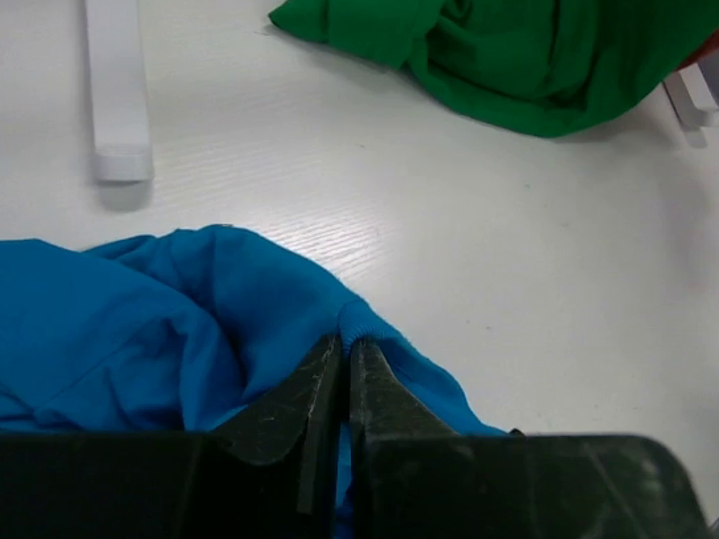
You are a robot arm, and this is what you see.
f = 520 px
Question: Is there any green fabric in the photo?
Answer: Yes, there is green fabric at the top of the photo.

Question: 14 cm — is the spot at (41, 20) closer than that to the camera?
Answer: no

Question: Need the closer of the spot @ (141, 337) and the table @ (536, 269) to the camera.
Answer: the spot @ (141, 337)

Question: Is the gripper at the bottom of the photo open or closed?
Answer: The gripper is closed, with its fingers together.

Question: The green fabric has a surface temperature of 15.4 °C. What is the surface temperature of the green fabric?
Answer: 15.4 °C

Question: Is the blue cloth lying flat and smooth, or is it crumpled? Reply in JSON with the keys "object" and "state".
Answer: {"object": "blue cloth", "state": "crumpled"}

